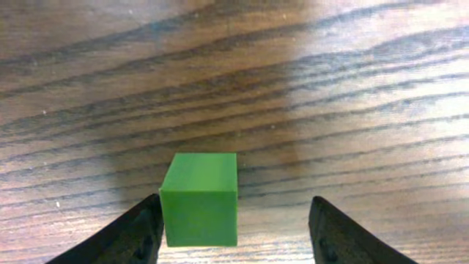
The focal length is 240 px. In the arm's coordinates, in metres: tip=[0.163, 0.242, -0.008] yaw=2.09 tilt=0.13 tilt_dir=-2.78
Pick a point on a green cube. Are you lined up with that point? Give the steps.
Green cube: pixel (199, 199)
Where the gripper would land: (234, 208)
Gap right in the image ~ -0.012 m
Gap up in the image ~ 0.016 m
Image right, in the arm's axes = (cos(yaw), sin(yaw)) = (cos(2.09), sin(2.09)) = (-0.496, 0.868)
Image up, in the arm's axes = (-sin(yaw), cos(yaw)) = (-0.868, -0.496)
Move = gap right * image right + gap up * image up = -0.012 * (-0.496, 0.868) + 0.016 * (-0.868, -0.496) = (-0.008, -0.018) m
New position = tip + move = (0.163, 0.242) + (-0.008, -0.018) = (0.155, 0.224) m
Length of the move = sqrt((-0.008)**2 + (-0.018)**2) = 0.01970 m
Lined up (within 0.02 m)? 0.01970 < 0.02, so yes
